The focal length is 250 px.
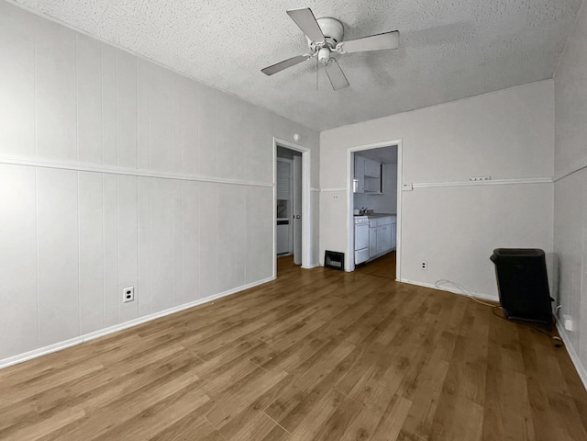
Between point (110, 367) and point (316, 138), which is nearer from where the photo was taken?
point (110, 367)

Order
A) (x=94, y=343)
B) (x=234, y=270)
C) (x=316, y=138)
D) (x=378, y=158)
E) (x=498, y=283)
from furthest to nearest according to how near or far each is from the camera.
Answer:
(x=378, y=158) > (x=316, y=138) > (x=234, y=270) > (x=498, y=283) > (x=94, y=343)

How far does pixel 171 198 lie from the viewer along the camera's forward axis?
261 centimetres

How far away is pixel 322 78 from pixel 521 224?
2841 millimetres

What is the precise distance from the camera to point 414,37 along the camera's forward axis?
2051 millimetres

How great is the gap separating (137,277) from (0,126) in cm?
147

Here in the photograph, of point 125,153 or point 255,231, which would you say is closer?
point 125,153

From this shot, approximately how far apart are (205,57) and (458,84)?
2.78 metres

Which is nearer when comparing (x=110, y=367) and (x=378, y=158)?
(x=110, y=367)

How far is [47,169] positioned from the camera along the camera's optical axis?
1.89m

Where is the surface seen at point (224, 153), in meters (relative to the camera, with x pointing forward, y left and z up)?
(3.10, 0.87, 0.84)

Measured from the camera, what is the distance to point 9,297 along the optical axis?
1.75 m

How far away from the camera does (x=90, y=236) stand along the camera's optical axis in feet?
6.88

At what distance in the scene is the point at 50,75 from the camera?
1895 mm

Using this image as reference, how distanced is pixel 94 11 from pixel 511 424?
372 centimetres

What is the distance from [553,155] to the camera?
8.79 ft

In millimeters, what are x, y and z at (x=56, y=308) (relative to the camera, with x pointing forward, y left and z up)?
(1938, 1869, -691)

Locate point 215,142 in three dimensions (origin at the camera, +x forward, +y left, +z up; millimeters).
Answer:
(2998, 956, 945)

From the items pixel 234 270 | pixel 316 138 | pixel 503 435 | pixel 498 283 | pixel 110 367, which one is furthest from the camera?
pixel 316 138

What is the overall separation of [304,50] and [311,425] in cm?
280

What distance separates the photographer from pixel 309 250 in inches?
180

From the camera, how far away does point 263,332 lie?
2.24 meters

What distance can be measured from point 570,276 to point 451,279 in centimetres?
141
